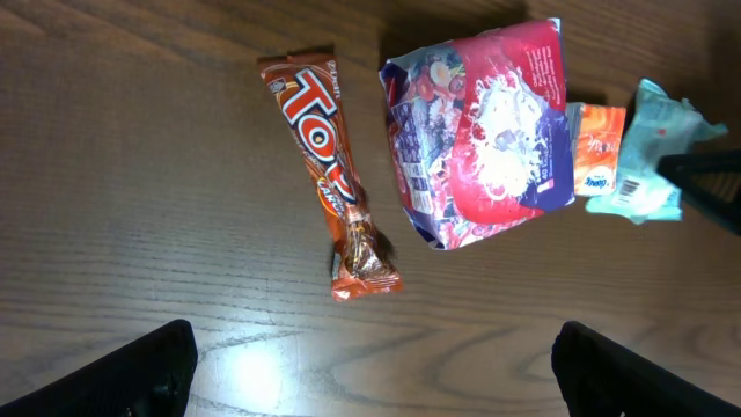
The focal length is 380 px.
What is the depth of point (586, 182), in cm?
30.8
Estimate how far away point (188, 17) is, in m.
0.228
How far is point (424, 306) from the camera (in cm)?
31.9
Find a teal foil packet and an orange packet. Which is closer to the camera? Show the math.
Teal foil packet: pixel (669, 126), depth ≈ 33.4 cm
Orange packet: pixel (299, 75), depth ≈ 23.4 cm
Depths: 23.4 < 33.4
Closer: orange packet
